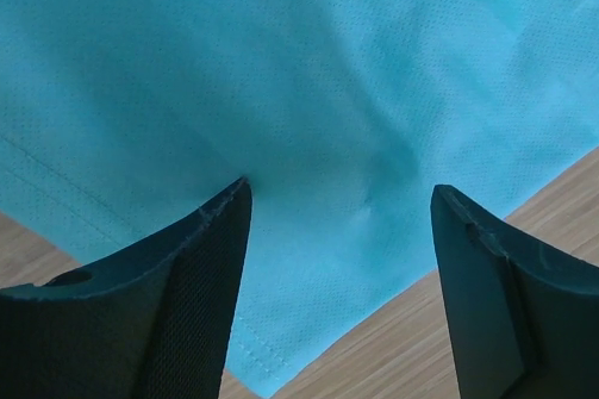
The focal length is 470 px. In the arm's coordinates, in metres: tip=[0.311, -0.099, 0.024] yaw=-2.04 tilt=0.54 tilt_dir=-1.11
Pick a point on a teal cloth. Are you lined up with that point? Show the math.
Teal cloth: at (349, 25)
Going straight down, the gripper lands at: (331, 169)
Offset right in the image ≈ 0.006 m
Offset up in the image ≈ 0.049 m
Image right, in the arm's axes = (cos(yaw), sin(yaw)) = (cos(-2.04), sin(-2.04)) = (-0.452, -0.892)
Image up, in the arm's axes = (-sin(yaw), cos(yaw)) = (0.892, -0.452)
Move = offset right × image right + offset up × image up = 0.006 × (-0.452, -0.892) + 0.049 × (0.892, -0.452) = (0.041, -0.028) m
Target = tip + move = (0.311, -0.099) + (0.041, -0.028) = (0.352, -0.127) m
Distance to move = √(0.041² + (-0.028)²) = 0.050 m
Lined up (within 0.02 m)? 0.050 ≥ 0.02, so no
